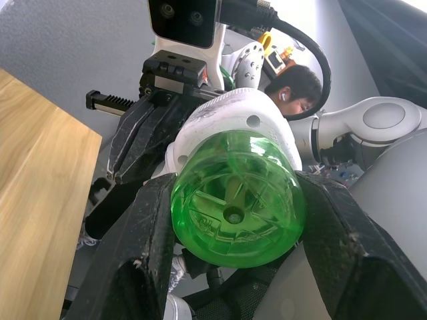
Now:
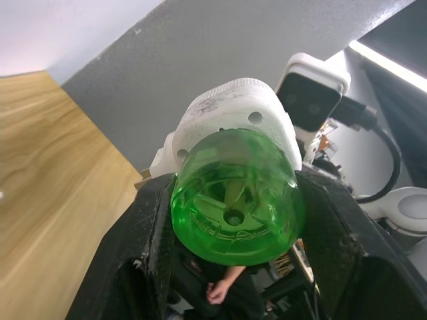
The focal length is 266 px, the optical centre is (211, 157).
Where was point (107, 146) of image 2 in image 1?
[50, 109]
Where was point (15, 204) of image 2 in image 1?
out of view
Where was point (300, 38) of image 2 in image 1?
out of view
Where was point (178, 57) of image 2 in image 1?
out of view
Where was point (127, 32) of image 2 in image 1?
out of view
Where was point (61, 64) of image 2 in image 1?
out of view
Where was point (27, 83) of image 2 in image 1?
out of view
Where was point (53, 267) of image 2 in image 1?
[11, 249]
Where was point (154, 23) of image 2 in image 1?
out of view
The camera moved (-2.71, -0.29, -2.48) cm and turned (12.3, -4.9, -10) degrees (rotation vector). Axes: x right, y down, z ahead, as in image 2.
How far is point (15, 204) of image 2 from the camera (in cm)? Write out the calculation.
Same point in image 1: out of view, so can't triangulate
Depth ≈ 29.9 cm
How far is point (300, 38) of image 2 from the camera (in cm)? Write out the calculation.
Same point in image 1: out of view, so can't triangulate
Depth ≈ 70.5 cm
